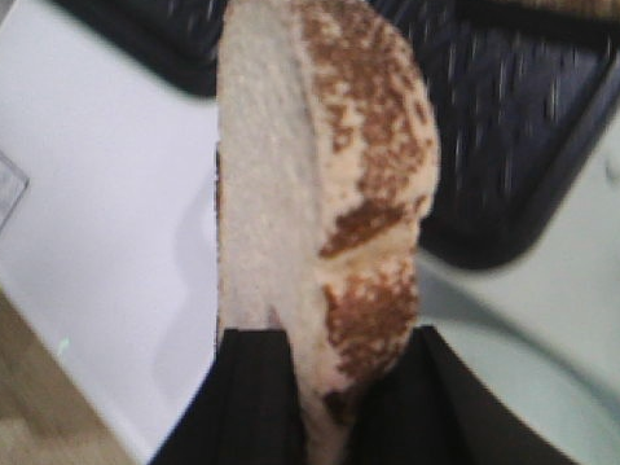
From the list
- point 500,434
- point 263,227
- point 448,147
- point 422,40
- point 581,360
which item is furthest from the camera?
point 422,40

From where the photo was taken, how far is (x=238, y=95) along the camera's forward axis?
107mm

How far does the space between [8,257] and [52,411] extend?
45.94 inches

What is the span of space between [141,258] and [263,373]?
1.156 ft

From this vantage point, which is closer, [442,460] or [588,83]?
[442,460]

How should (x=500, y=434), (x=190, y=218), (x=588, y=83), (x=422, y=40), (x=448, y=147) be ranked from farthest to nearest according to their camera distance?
(x=190, y=218)
(x=422, y=40)
(x=448, y=147)
(x=588, y=83)
(x=500, y=434)

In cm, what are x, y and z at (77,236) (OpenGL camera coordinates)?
(-16.9, -0.3, -46.8)

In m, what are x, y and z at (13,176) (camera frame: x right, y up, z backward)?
(-0.241, 0.046, -0.524)

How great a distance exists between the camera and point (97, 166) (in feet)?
1.56

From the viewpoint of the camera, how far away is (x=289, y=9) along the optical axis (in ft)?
0.28

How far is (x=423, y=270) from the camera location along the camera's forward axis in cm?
32.5

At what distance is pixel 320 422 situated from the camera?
9.4 centimetres

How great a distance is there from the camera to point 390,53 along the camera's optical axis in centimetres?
8.3

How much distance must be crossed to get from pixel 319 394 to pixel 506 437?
0.03 m

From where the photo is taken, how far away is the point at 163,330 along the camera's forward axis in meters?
0.40

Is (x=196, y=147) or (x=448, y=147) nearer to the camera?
(x=448, y=147)

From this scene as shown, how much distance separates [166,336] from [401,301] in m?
0.33

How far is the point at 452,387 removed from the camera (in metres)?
0.09

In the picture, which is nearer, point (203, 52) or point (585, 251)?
point (585, 251)

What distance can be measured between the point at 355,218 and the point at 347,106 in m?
0.01

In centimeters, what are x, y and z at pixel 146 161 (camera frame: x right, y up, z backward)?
(-11.5, 5.0, -45.1)

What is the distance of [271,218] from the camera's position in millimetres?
100

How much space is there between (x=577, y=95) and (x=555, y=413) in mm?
133
